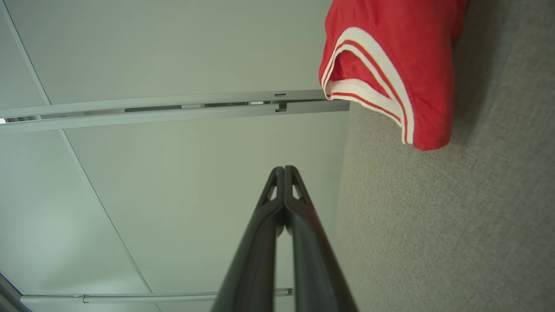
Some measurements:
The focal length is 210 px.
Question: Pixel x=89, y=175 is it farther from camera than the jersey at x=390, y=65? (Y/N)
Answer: Y

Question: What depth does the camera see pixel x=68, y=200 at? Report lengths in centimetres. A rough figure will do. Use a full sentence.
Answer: Relative to the camera, pixel x=68, y=200 sits at a depth of 75cm.

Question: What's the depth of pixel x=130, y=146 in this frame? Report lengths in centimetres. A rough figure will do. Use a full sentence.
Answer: The z-distance from the camera to pixel x=130, y=146 is 68cm.

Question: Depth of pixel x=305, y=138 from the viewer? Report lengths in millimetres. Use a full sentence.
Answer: Pixel x=305, y=138 has a depth from the camera of 706mm.

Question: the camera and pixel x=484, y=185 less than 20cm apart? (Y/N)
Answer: Y

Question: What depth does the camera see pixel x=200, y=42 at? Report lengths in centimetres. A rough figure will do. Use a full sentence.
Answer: Pixel x=200, y=42 sits 57cm from the camera.

